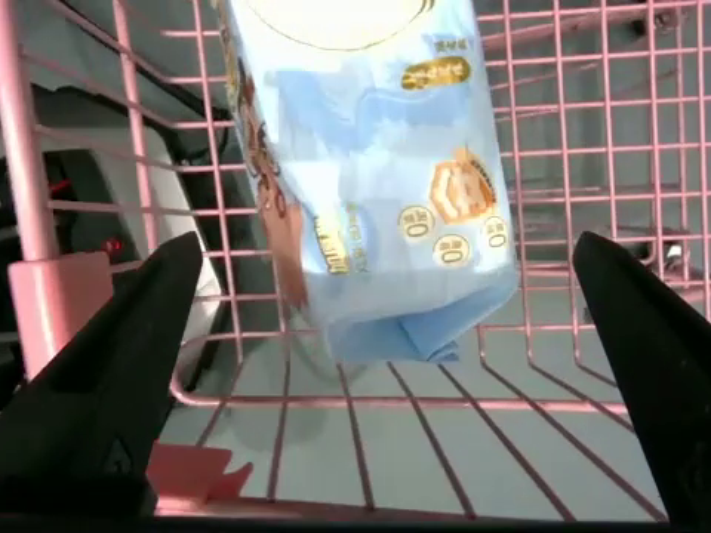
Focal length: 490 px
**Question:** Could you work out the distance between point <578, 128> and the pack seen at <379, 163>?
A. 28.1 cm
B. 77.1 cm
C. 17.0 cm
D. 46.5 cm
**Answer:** B. 77.1 cm

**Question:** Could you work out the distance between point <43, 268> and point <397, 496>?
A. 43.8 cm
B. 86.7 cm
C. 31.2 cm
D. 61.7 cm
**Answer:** B. 86.7 cm

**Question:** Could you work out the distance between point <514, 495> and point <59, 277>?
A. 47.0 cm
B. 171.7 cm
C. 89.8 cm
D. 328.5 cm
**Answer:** C. 89.8 cm

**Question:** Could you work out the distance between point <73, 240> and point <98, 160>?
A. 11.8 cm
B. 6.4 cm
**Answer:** A. 11.8 cm

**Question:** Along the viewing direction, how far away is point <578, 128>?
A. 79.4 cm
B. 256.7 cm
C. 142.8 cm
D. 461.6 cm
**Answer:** A. 79.4 cm

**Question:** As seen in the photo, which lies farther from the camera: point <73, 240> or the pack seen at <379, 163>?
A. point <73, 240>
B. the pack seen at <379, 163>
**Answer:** A. point <73, 240>

